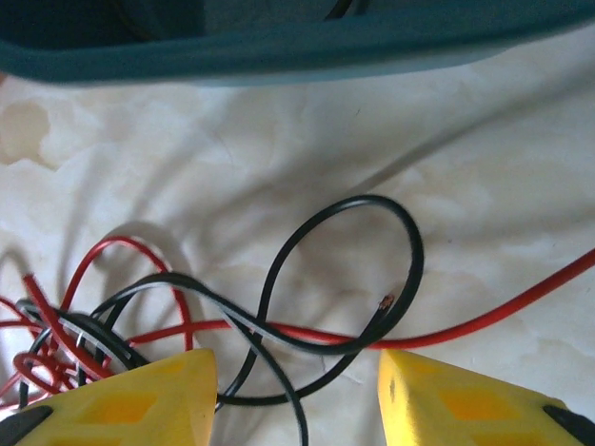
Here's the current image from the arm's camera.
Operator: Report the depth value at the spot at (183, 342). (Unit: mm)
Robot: 148 mm
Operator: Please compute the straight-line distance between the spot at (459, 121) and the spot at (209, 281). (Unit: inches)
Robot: 4.0 in
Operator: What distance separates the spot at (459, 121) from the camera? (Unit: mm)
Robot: 109 mm
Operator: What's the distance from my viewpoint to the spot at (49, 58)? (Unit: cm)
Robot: 6.6 cm
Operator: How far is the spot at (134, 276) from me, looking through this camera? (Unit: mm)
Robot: 150 mm
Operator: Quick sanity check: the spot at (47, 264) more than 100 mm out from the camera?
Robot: Yes
